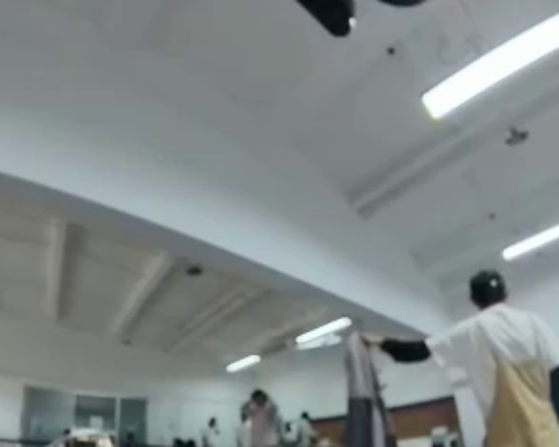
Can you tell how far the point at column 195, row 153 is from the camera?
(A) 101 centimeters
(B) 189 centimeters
B
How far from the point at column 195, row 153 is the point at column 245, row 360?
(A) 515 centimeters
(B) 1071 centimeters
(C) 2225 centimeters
A
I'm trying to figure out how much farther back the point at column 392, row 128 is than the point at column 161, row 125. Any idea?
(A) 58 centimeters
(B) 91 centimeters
B
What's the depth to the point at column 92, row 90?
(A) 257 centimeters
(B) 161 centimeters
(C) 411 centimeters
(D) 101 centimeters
B
